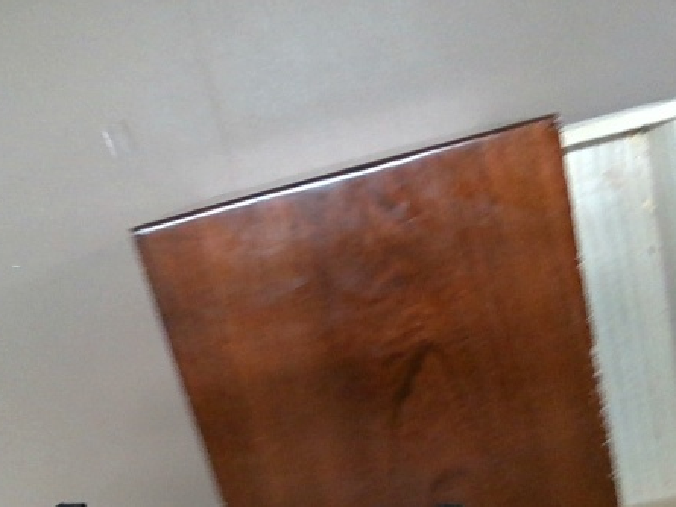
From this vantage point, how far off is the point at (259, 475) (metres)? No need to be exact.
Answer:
0.38 m or so.
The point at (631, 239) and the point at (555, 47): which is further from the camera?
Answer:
The point at (555, 47) is the more distant one.
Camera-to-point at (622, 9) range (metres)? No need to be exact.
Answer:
It's 0.53 m away.
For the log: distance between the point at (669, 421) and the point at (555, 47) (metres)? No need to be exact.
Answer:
About 0.32 m, straight-line.
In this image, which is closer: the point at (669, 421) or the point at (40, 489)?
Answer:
The closer one is the point at (669, 421).
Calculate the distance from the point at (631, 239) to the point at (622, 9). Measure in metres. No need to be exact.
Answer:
Roughly 0.22 m.
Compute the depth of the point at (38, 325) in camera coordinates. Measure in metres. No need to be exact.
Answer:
0.57 m from the camera.
